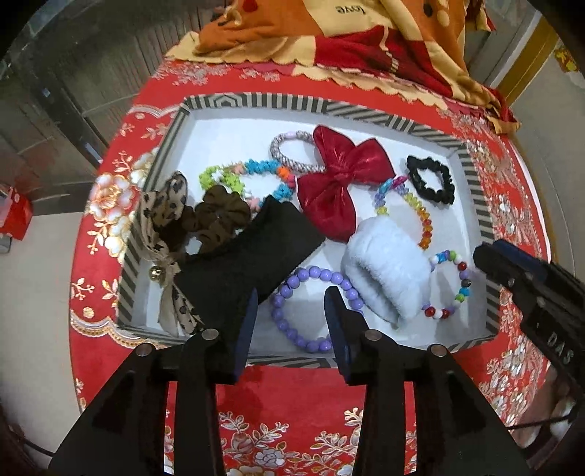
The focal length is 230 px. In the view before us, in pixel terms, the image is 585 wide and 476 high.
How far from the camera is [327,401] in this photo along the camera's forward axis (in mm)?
146

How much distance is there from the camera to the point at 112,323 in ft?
0.48

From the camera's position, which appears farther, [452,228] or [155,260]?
[452,228]

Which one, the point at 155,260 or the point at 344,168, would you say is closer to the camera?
the point at 155,260

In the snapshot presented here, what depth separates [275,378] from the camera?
0.15 meters

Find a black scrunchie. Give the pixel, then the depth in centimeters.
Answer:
(431, 179), 21.3 centimeters

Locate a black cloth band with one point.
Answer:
(248, 264)

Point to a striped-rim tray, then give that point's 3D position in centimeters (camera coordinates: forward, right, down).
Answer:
[292,104], at (19.7, 0.3, -13.5)

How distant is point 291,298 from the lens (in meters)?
0.17

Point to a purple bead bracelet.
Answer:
[318, 273]

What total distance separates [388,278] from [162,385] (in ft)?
0.45

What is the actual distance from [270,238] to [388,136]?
0.609 ft

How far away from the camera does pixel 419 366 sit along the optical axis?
2.53 inches

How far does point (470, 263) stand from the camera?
0.18 metres

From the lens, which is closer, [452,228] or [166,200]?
[166,200]

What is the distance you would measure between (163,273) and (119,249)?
0.225ft

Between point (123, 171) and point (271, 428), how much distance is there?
0.940 ft

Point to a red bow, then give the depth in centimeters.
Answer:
(342, 175), 17.8 centimeters

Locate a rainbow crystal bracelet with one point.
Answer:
[420,216]

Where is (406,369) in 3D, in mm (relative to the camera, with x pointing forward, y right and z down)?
(64, 42, 47)

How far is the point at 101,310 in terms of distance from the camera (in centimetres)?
14.7

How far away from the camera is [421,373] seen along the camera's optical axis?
63 millimetres

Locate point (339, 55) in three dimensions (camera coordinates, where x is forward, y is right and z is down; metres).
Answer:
(0.253, 0.077, -0.282)
